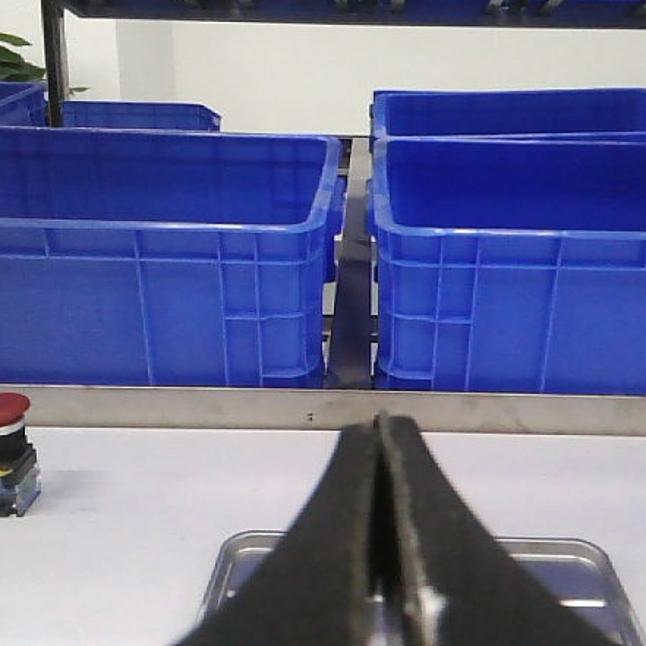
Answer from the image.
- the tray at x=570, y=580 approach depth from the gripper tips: 22 cm
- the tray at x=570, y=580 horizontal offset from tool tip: right by 11 cm
